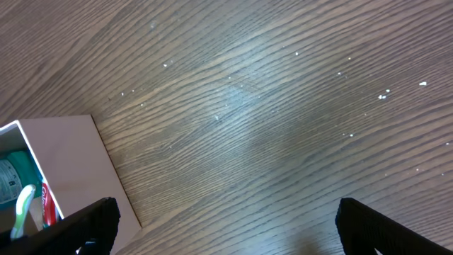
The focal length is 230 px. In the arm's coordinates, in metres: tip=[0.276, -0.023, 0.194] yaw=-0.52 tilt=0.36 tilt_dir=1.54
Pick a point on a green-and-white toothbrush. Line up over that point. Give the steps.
Green-and-white toothbrush: pixel (27, 193)
Where the gripper would land: (252, 136)
Gap right in the picture ~ -0.215 m
Gap up in the picture ~ -0.048 m
Picture right, in the arm's axes = (cos(yaw), sin(yaw)) = (cos(-0.52), sin(-0.52)) = (0.868, -0.497)
Picture up, in the arm's axes = (-sin(yaw), cos(yaw)) = (0.497, 0.868)
Move = gap right * picture right + gap up * picture up = -0.215 * (0.868, -0.497) + (-0.048) * (0.497, 0.868) = (-0.210, 0.065) m
Target = tip + move = (0.276, -0.023) + (-0.210, 0.065) = (0.066, 0.042) m
Length of the move = sqrt((-0.210)**2 + 0.065**2) = 0.220 m
Lined up before the move (within 0.02 m)? 0.220 >= 0.02, so no
